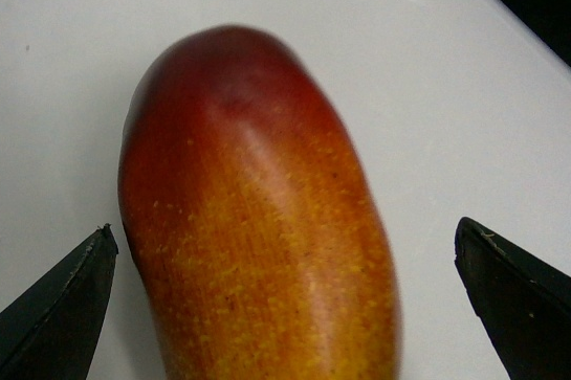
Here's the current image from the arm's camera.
If I wanted my jaws lined up with the scale at pixel 16,77, how far would I slide sideways? left 3.9 inches
What's the remaining forward stroke to the scale at pixel 16,77? approximately 3.2 inches
In the wrist camera, up or down from the end effector centerline, how far is the mango at pixel 258,224? up 0.6 inches
What's the camera depth reading for the mango at pixel 258,224? approximately 3.1 inches
